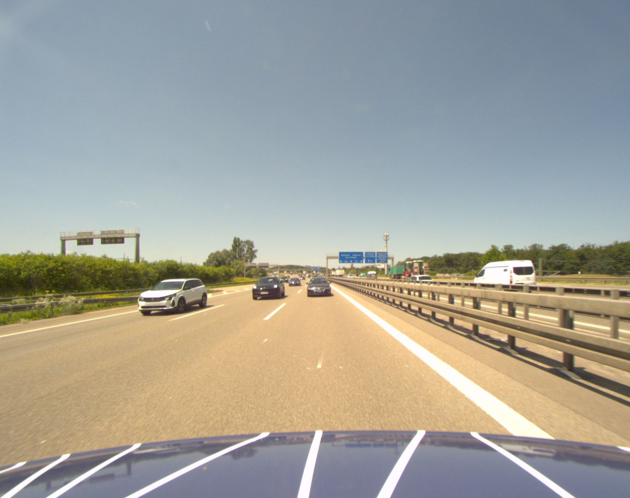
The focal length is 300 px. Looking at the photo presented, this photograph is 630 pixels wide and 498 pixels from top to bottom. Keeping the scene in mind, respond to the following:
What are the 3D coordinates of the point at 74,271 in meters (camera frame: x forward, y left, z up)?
(34.11, 26.91, -2.67)

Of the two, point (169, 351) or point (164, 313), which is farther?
point (164, 313)

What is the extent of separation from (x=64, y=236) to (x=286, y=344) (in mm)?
69521

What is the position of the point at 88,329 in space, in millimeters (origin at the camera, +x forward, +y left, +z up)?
(10761, 8141, -2928)

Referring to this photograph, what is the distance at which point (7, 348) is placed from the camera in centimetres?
792

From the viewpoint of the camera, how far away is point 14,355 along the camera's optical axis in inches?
281

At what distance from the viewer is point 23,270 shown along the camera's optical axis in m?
29.7

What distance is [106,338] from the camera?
8.85m

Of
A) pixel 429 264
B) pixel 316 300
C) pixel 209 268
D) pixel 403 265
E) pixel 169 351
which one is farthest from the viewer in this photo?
pixel 209 268

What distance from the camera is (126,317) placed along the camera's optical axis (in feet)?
46.6

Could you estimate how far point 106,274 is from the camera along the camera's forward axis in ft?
124

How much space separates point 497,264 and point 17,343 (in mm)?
63132

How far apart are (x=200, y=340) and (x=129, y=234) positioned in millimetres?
55933

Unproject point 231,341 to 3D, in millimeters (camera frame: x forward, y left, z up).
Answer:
(7941, 2239, -2485)

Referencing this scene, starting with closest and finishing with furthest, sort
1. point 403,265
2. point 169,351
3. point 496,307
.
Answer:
point 496,307
point 169,351
point 403,265

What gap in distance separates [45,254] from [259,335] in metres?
36.6

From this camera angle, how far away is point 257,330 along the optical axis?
934 cm

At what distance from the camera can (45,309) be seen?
1370 centimetres

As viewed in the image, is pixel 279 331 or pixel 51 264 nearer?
pixel 279 331

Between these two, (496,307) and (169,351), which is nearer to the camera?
(496,307)

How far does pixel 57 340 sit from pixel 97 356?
3.50m

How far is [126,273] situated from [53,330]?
34973mm

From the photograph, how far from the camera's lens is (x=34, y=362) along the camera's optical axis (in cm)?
640
